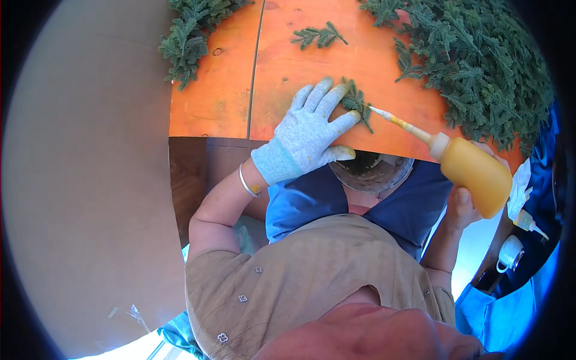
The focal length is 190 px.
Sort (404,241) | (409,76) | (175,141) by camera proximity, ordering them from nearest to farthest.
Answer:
(409,76) < (404,241) < (175,141)

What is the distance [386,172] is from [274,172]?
1.496 ft

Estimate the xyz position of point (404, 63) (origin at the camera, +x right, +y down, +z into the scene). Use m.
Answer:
(0.188, -0.178, 0.206)

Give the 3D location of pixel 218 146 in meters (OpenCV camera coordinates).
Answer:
(-0.324, -0.145, 0.853)

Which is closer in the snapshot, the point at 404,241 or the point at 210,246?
the point at 210,246

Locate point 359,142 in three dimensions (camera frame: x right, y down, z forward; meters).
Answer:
(0.112, -0.051, 0.262)

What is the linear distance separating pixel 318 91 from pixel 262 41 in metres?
0.15

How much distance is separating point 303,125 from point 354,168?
479 mm

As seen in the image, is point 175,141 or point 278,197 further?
point 175,141

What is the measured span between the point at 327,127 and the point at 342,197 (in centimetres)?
29.7

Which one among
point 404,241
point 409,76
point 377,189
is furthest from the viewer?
point 377,189

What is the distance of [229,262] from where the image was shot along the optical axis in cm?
23.0

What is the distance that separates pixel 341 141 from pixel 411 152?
0.12 m

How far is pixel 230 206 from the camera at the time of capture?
0.983 feet

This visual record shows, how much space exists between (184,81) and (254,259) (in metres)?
0.35

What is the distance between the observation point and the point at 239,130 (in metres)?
0.30

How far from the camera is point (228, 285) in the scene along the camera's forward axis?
19.2 cm

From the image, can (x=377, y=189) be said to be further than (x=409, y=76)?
Yes

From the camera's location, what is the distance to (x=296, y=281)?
21.4cm

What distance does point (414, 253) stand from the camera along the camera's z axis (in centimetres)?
37.2

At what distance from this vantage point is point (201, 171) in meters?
0.73

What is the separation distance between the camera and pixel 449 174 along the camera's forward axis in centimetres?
12.7

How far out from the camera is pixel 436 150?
0.14 metres
